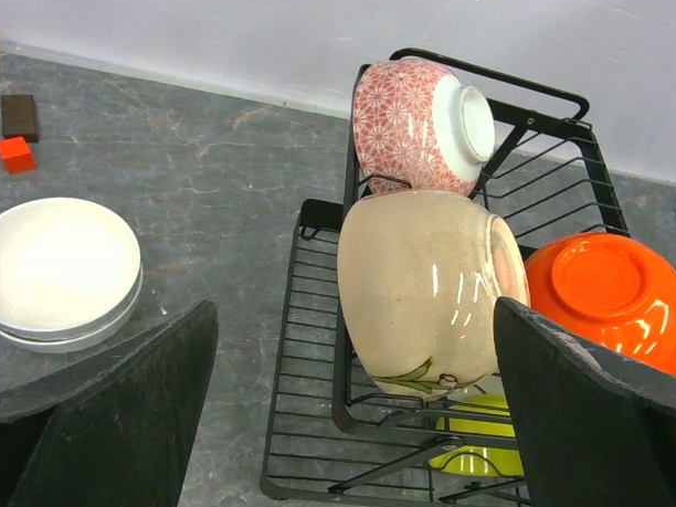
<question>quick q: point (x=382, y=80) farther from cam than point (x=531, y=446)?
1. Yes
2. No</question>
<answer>1</answer>
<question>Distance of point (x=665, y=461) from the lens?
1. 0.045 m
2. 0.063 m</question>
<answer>2</answer>
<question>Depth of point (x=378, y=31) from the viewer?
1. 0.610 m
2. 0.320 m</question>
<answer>1</answer>
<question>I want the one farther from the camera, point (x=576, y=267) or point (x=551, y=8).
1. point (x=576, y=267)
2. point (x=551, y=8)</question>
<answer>2</answer>
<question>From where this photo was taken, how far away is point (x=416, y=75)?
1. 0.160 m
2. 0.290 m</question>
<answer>2</answer>
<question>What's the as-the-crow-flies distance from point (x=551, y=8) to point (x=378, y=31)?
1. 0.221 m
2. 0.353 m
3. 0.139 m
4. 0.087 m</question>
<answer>1</answer>
